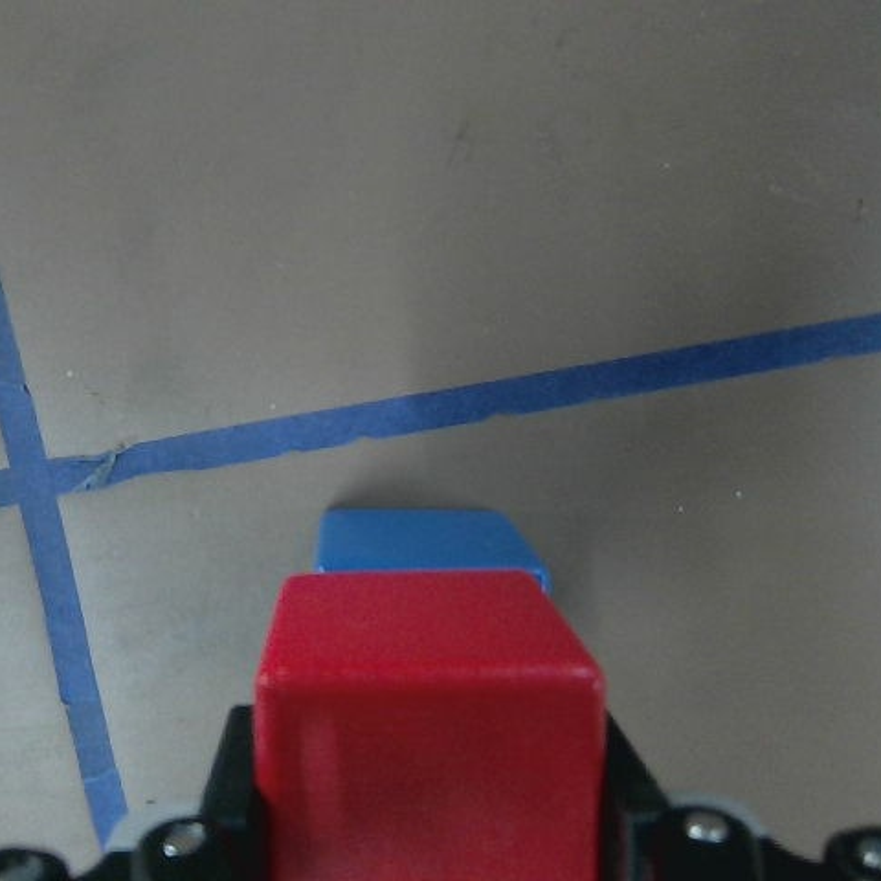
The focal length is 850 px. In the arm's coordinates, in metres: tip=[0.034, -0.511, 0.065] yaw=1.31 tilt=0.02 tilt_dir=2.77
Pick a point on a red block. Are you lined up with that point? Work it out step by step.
Red block: at (432, 702)
Spot straight below the gripper: (415, 747)
Offset right in the image ~ 0.000 m
Offset up in the image ~ 0.025 m
Image right, in the arm's axes = (cos(yaw), sin(yaw)) = (cos(1.31), sin(1.31)) = (0.258, 0.966)
Image up, in the arm's axes = (-sin(yaw), cos(yaw)) = (-0.966, 0.258)
Move = offset right * image right + offset up * image up = 0.000 * (0.258, 0.966) + 0.025 * (-0.966, 0.258) = (-0.024, 0.006) m
Target = tip + move = (0.034, -0.511) + (-0.024, 0.006) = (0.010, -0.505) m
Length of the move = sqrt((-0.024)**2 + 0.006**2) = 0.025 m
Lined up (within 0.02 m)? 0.025 >= 0.02, so no
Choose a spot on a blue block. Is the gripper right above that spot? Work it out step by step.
Blue block: at (362, 540)
Spot straight below the gripper: (415, 747)
Offset right in the image ~ -0.009 m
Offset up in the image ~ 0.031 m
Image right, in the arm's axes = (cos(yaw), sin(yaw)) = (cos(1.31), sin(1.31)) = (0.258, 0.966)
Image up, in the arm's axes = (-sin(yaw), cos(yaw)) = (-0.966, 0.258)
Move = offset right * image right + offset up * image up = -0.009 * (0.258, 0.966) + 0.031 * (-0.966, 0.258) = (-0.032, -0.001) m
Target = tip + move = (0.034, -0.511) + (-0.032, -0.001) = (0.002, -0.512) m
Length of the move = sqrt((-0.032)**2 + (-0.001)**2) = 0.032 m
Lined up (within 0.02 m)? 0.032 >= 0.02, so no
